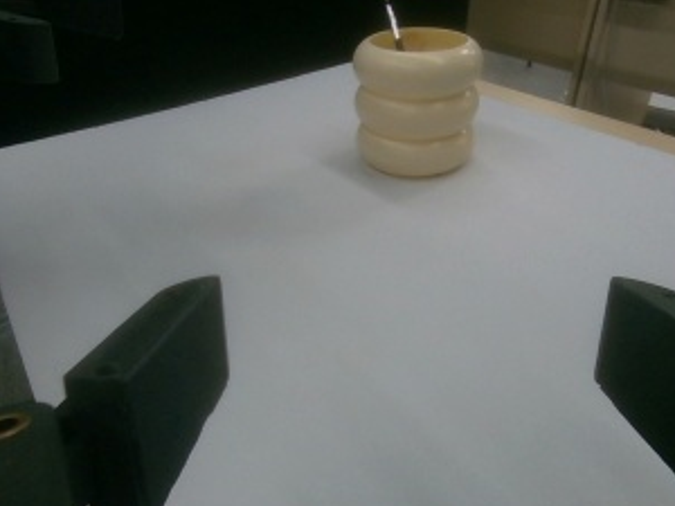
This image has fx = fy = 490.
I need the width of the cup at [419, 102]. Report lengths in inches. 3.8 inches
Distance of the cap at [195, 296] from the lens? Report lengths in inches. I don't see any cap in this image.
